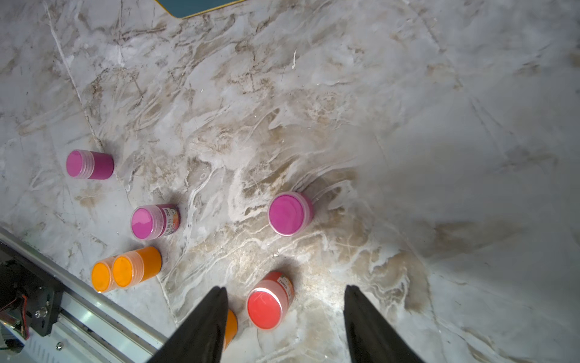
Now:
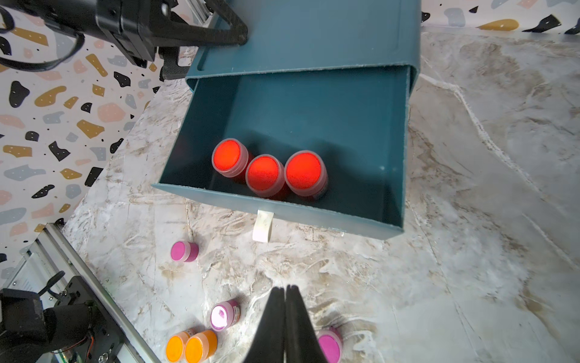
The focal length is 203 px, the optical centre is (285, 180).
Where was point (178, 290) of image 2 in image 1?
[104, 216]
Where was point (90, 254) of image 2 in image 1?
[1, 212]
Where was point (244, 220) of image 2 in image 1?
[159, 101]
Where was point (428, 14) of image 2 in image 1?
out of view
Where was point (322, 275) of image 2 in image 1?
[273, 132]
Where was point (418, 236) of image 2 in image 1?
[407, 21]
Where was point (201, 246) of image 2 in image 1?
[115, 156]
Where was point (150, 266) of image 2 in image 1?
[66, 201]
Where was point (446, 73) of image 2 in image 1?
out of view
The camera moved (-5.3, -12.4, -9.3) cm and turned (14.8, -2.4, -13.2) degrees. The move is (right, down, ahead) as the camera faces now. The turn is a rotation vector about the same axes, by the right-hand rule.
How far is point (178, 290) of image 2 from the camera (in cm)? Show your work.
Match in image 1: (104, 216)
Lens distortion: small, but non-square pixels can throw off triangulation
Depth by eye ≈ 36.1 cm
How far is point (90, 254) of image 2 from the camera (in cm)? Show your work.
Match in image 1: (1, 212)
Lens distortion: small
Without the rotation = (1, 212) rotated by (-14.8, 2.4, 13.2) degrees = (11, 199)
Parallax in x = 11 − 90 = -79 px
Pixels from centre = 11 − 285 = -274 px
Depth = (focal length × move right − pixels from centre × move ahead) / parallax = (203 × (-5.3) − (-274) × (-9.3)) / (-79) = (-1075.9 − 2548.2) / (-79) = -3624.1 / (-79) = 45.9 cm
